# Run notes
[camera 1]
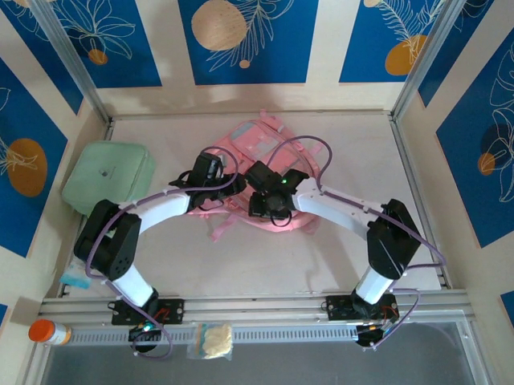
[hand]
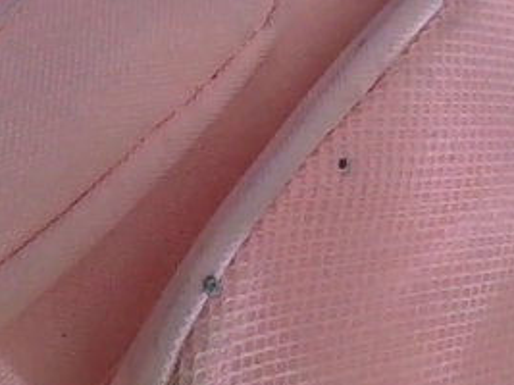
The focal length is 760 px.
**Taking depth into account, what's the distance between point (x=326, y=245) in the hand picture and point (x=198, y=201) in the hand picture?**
0.026 meters

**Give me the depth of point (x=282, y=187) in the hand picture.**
0.120 meters

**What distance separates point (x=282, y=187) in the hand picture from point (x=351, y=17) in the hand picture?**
0.052 meters

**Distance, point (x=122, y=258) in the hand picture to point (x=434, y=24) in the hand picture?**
0.070 meters

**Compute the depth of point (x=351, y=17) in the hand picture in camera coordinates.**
0.157 meters

